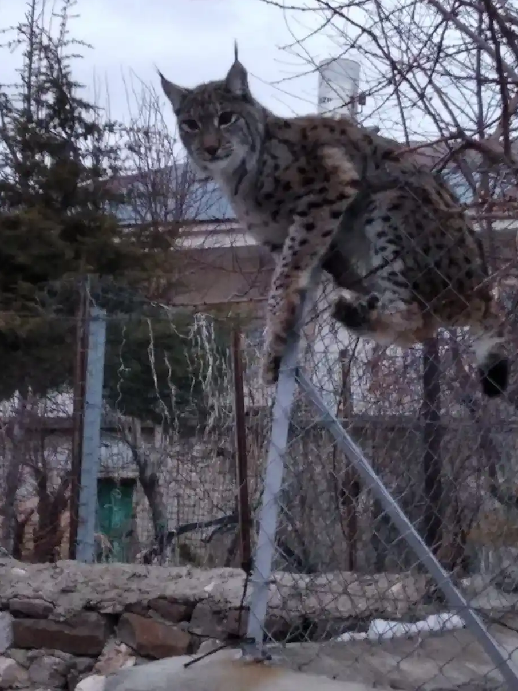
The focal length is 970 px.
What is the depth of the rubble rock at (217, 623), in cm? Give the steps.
Edge pixels: (190, 617), (246, 627)
Real span: about 28.3 cm
Span in pixels = sqrt((246 - 190)^2 + (627 - 617)^2) = 57 px
Distance = focal length * real span / span in pixels = 970 * 28.3 / 57 = 481.6 cm
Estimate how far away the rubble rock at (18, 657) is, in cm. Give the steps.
Edge pixels: (8, 651), (28, 665)
Real span: about 13.6 cm
Span in pixels = sqrt((28 - 8)^2 + (665 - 651)^2) = 24 px
Distance = focal length * real span / span in pixels = 970 * 13.6 / 24 = 549.7 cm
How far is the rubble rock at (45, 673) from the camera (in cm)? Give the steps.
Edge pixels: (28, 671), (68, 671)
Real span: about 21.4 cm
Span in pixels = 68 - 28 = 40 px
Distance = focal length * real span / span in pixels = 970 * 21.4 / 40 = 519.0 cm
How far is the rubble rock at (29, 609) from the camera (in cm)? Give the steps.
Edge pixels: (8, 606), (54, 609)
Real span: about 24.7 cm
Span in pixels = sqrt((54 - 8)^2 + (609 - 606)^2) = 46 px
Distance = focal length * real span / span in pixels = 970 * 24.7 / 46 = 520.8 cm
